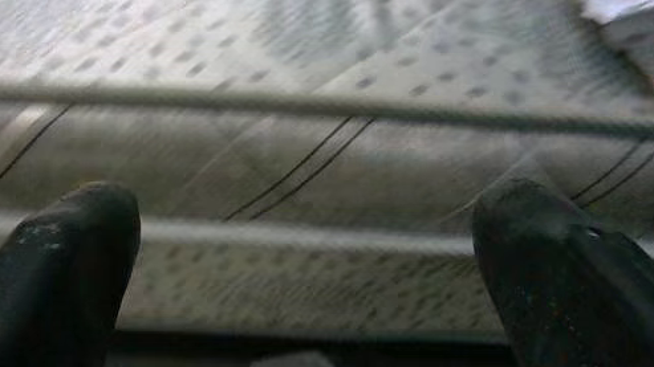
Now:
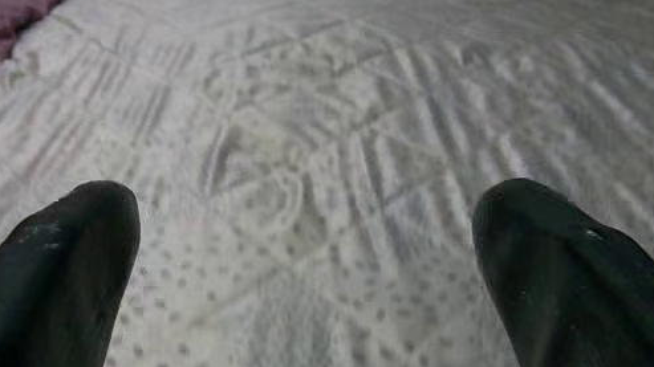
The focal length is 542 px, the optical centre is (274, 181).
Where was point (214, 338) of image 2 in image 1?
[226, 3]
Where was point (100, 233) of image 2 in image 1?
on the gripper
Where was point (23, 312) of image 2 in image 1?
on the gripper
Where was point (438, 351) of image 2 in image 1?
[463, 12]
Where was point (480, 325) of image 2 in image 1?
out of view
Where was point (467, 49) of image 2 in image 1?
out of view
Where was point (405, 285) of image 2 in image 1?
out of view
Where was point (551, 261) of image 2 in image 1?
on the gripper
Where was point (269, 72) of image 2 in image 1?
out of view
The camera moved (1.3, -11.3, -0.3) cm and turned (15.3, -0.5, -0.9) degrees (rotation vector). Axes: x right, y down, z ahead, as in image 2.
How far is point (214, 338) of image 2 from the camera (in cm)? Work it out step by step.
In image 1: (226, 3)
Lens distortion: small
Without the rotation = (226, 3) rotated by (-15.3, 0.5, 0.9) degrees = (235, 153)
Disparity in y = 153 - 338 = -185 px
Pixels from centre = 153 - 181 = -28 px
Depth = (focal length · move down - pixels from centre · move ahead) / disparity = (542 · (-11.3) - (-28) · (-0.3)) / (-185) = (-6124.6 - 8.4) / (-185) = -6133 / (-185) = 33.2 cm
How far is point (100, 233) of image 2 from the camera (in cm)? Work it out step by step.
In image 1: it moves with the camera, so can't triangulate
Depth ≈ 8.3 cm
